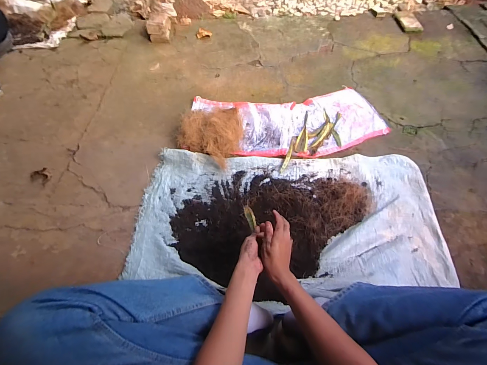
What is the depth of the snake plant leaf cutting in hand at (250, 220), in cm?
71.5
